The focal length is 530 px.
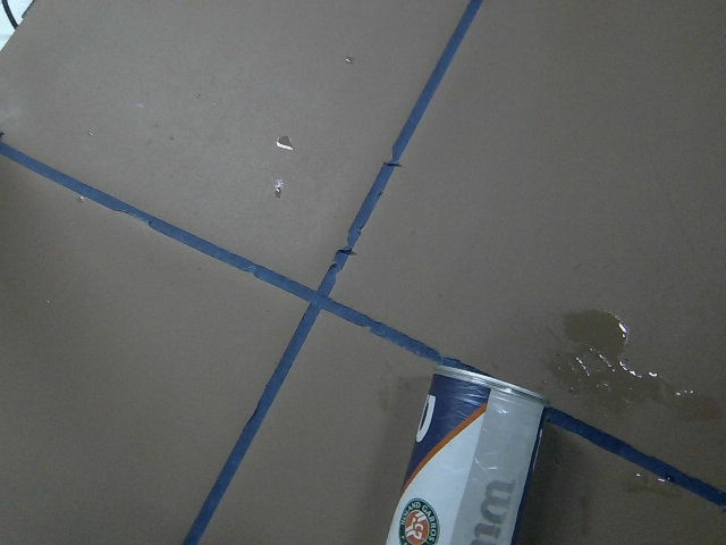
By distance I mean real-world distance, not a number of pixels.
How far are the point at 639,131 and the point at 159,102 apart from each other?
15.94 inches

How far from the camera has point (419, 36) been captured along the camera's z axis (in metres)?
0.460

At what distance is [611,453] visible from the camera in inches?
14.17

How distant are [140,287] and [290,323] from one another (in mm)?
129

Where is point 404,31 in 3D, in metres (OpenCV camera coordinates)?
(0.036, -0.214, 0.462)

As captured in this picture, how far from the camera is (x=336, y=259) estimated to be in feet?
1.365

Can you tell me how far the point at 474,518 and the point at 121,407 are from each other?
0.272 m

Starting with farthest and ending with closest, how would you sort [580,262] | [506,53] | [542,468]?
[506,53] > [580,262] > [542,468]

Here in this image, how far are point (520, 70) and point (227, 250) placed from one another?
0.934ft

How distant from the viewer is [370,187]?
0.428m

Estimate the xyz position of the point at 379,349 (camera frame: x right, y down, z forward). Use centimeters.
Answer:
(1.2, 5.5, 39.5)

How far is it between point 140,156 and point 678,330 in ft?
1.476

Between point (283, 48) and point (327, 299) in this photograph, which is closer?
point (327, 299)

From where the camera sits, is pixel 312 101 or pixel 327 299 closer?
pixel 327 299

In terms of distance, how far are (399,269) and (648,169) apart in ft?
0.680

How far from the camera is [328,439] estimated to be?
15.06 inches

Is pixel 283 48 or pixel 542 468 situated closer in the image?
pixel 542 468

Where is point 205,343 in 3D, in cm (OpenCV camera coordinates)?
(-12.2, 5.3, 41.0)

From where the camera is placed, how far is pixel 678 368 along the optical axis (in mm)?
369

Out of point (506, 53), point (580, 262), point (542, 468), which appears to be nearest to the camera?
point (542, 468)

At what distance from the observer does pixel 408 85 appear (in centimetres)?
44.8

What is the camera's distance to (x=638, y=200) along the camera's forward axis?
1.320 feet

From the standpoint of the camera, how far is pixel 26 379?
0.418 m
